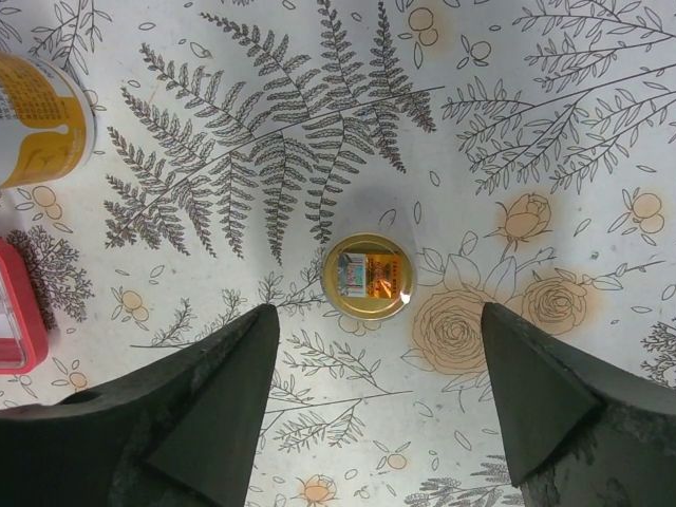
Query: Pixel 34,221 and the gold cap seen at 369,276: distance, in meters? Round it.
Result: Approximately 0.16 meters.
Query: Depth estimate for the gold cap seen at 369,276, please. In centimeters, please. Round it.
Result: Approximately 18 centimeters.
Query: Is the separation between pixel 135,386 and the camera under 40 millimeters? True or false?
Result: False.
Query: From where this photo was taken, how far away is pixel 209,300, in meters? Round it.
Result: Approximately 0.22 meters.
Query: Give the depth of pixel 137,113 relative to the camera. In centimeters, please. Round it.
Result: Approximately 20 centimeters.
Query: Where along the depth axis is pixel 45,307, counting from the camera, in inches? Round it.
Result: Approximately 9 inches.
